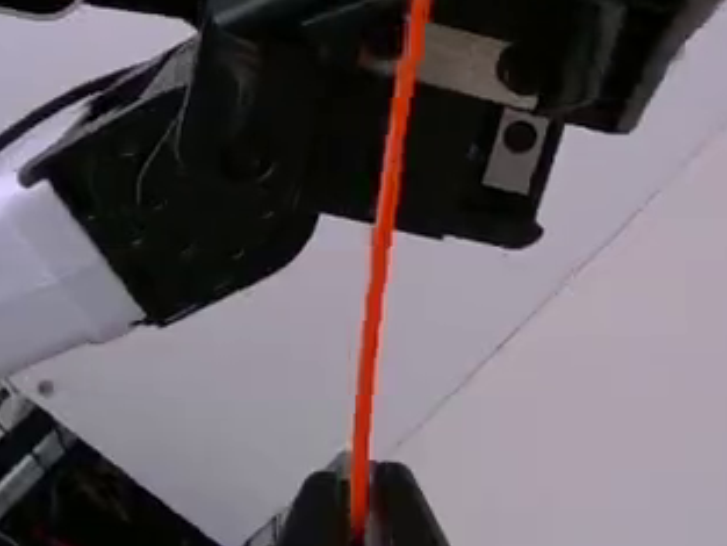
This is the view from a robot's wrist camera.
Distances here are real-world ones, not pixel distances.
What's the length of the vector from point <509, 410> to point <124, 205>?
Around 63.5 cm.
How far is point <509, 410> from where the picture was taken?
Roughly 82.2 cm.
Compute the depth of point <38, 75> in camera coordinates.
I'd estimate 75.8 cm.
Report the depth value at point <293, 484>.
The depth is 93.1 cm.
